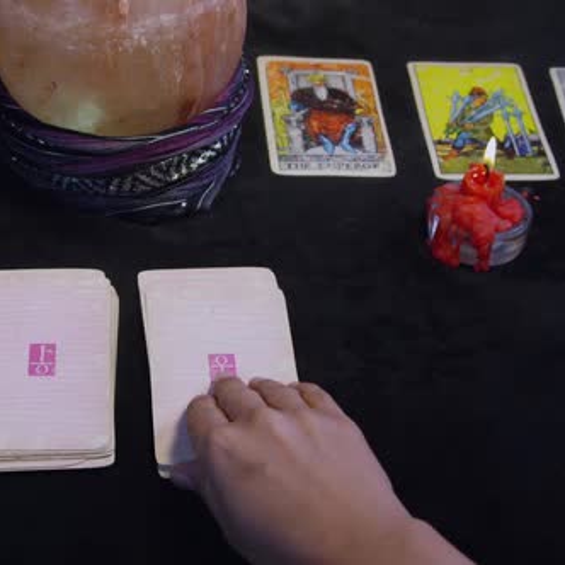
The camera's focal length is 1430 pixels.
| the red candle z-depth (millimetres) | 743 |
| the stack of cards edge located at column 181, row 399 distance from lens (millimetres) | 697 |
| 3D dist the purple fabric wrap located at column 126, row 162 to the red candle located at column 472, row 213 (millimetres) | 181 |
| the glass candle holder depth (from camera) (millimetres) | 746 |
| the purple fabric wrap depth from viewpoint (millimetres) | 741 |
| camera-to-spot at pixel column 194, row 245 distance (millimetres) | 772 |
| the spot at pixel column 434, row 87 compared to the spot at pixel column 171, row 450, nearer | spot at pixel column 171, row 450 |
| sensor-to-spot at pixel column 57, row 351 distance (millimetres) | 708 |
